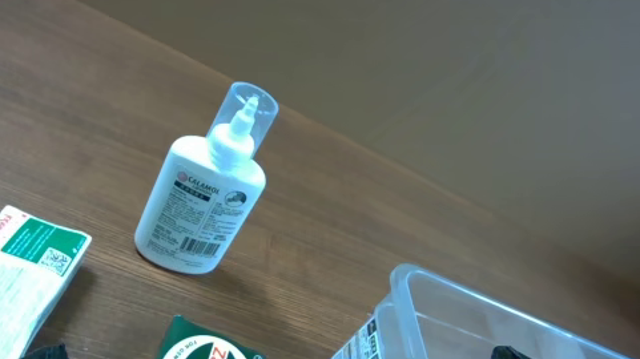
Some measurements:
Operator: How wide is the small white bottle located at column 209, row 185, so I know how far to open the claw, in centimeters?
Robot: 6.1 cm
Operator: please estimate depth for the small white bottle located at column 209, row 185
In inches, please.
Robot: 10.2 in
